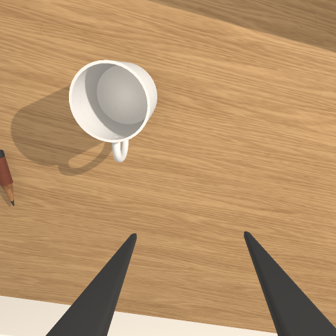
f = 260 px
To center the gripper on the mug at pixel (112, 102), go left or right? left
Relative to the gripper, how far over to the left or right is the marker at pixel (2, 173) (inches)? 10.9 to the left
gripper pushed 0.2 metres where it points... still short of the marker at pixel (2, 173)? Yes.
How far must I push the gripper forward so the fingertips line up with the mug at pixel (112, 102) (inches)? 9.9
